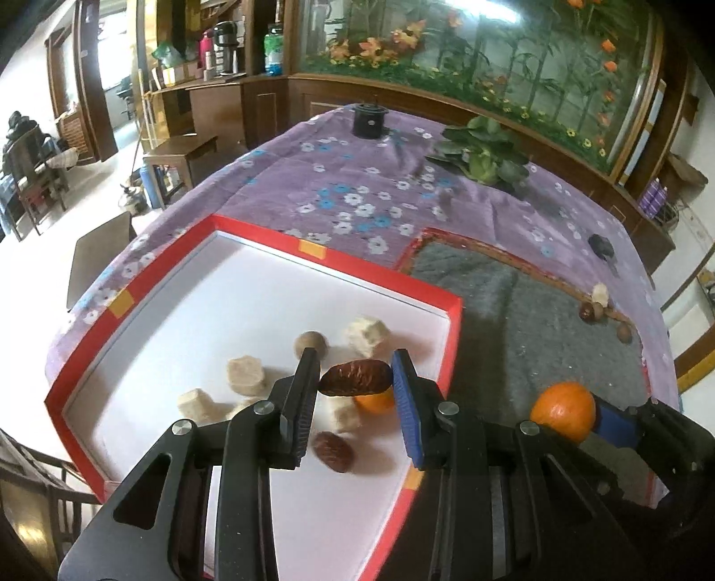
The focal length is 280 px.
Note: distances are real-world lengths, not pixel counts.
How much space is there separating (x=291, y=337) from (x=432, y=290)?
0.116m

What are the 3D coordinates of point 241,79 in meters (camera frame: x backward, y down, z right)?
(-1.042, -1.119, -0.594)

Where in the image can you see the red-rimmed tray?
(452, 340)

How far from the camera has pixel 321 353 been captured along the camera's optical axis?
180 millimetres

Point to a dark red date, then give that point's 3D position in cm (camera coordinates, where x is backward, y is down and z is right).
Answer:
(356, 378), at (-11.8, 3.8, 0.1)

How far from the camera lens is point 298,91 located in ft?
3.724

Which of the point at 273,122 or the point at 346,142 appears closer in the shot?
the point at 346,142

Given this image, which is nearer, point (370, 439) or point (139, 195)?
point (370, 439)

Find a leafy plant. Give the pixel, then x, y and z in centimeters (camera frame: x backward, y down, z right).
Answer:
[483,152], at (-37.1, -22.6, 21.0)

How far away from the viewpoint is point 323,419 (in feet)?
0.538

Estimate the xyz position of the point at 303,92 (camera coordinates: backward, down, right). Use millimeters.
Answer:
(-1134, -1031, -260)

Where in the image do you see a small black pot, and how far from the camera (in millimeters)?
[369, 119], 446 millimeters

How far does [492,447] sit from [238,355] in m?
0.176

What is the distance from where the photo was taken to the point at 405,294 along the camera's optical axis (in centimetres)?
23.0

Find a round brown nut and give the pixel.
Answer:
(312, 343)

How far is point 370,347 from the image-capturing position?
7.11 inches

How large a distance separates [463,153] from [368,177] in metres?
0.181

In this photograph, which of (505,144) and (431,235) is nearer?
(431,235)

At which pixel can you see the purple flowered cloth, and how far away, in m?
(358, 188), 0.354 m

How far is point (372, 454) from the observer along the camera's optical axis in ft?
0.500

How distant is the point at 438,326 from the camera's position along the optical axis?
0.221 metres

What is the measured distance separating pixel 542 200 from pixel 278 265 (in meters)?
0.507

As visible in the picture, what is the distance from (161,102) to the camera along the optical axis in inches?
46.83
